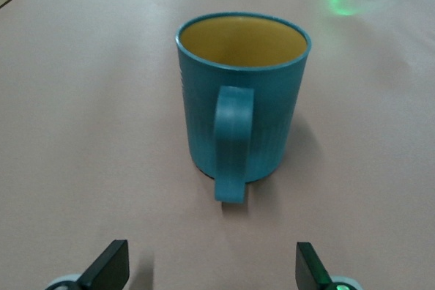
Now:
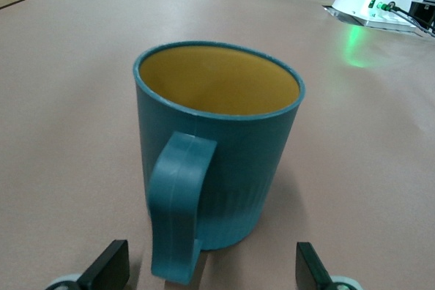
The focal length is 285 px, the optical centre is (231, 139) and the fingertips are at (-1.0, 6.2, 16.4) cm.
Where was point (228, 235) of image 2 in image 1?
[263, 167]
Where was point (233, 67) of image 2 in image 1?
[246, 30]
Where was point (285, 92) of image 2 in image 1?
[295, 45]
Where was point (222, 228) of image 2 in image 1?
[259, 161]
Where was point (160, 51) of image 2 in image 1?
[190, 25]
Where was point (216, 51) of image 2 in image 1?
[231, 19]
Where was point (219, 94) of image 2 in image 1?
[236, 57]
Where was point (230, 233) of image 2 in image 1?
[264, 165]
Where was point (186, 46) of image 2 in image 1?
[207, 19]
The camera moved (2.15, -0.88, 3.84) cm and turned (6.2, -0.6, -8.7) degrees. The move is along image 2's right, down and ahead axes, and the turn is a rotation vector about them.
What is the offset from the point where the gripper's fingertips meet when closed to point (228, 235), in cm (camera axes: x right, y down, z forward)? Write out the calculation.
In image 1: (263, 167)
Lens distortion: small
Corrected for the turn = (263, 167) rotated by (-6.2, 0.6, 8.7) degrees = (260, 203)
Shift in x = 260 - 228 = 32 px
Pixels from centre = 260 - 231 = 29 px
Depth = (focal length * move right - pixels from centre * move ahead) / shift = (285 * 2.15 - 29 * 3.84) / 32 = (612.75 - 111.36) / 32 = 501.39 / 32 = 15.7 cm
Right of the camera = (x - centre x) * depth / focal length = (228 - 231) * 15.7 / 285 = -0.2 cm
Down from the camera = (y - centre y) * depth / focal length = (235 - 139) * 15.7 / 285 = 5.3 cm
From the fingertips = (right, down, depth) - fingertips = (-0.2, 5.3, 15.7) - (-1.0, 6.2, 16.4) = (0.8, -0.9, -0.7) cm
Would the fingertips close on that exact spot? yes
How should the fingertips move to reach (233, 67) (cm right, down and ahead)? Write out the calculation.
In image 1: (246, 30)
Lens distortion: small
Corrected for the turn = (246, 30) rotated by (-6.2, 0.6, 8.7) degrees = (262, 67)
Shift in x = 262 - 233 = 29 px
Pixels from centre = 262 - 231 = 31 px
Depth = (focal length * move right - pixels from centre * move ahead) / shift = (285 * 2.15 - 31 * 3.84) / 29 = (612.75 - 119.04) / 29 = 493.71 / 29 = 17.0 cm
Right of the camera = (x - centre x) * depth / focal length = (233 - 231) * 17.0 / 285 = 0.1 cm
Down from the camera = (y - centre y) * depth / focal length = (67 - 139) * 17.0 / 285 = -4.3 cm
From the fingertips = (right, down, depth) - fingertips = (0.1, -4.3, 17.0) - (-1.0, 6.2, 16.4) = (1.1, -10.5, 0.6) cm
Would the fingertips close on that exact spot? no
